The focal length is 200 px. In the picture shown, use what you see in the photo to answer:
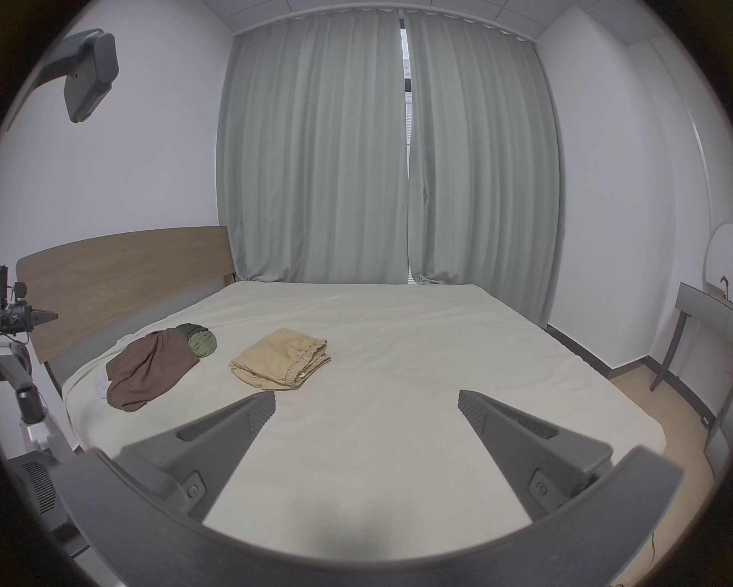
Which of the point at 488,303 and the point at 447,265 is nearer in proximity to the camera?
the point at 488,303

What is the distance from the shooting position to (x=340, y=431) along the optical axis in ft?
1.157

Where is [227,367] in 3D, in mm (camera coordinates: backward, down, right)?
(-522, 226, -431)

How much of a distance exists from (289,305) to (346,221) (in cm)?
72.0

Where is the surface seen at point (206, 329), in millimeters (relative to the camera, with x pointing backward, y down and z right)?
(-678, 145, -658)

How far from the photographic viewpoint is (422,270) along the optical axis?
1.467m

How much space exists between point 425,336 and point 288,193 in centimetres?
132.4

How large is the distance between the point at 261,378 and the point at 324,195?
1.260 meters

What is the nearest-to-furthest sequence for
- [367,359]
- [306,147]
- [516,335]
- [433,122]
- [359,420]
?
1. [359,420]
2. [367,359]
3. [516,335]
4. [433,122]
5. [306,147]

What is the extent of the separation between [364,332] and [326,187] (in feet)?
3.574

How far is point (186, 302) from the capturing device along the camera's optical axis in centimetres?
100.7

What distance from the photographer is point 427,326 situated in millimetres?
797

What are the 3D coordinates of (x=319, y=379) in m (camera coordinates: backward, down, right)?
(-0.502, 0.228, -0.124)

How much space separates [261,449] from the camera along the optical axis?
0.970 ft

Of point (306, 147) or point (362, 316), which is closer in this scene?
point (362, 316)

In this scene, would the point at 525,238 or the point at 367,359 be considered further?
the point at 525,238

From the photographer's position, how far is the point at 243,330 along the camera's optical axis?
2.443 ft

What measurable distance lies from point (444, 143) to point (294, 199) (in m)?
1.132

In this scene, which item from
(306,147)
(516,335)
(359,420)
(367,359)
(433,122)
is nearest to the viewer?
(359,420)

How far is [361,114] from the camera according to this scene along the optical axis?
1.105 metres

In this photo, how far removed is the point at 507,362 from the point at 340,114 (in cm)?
172.9

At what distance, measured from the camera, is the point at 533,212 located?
3.819ft

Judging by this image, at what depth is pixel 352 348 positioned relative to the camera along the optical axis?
2.127 ft
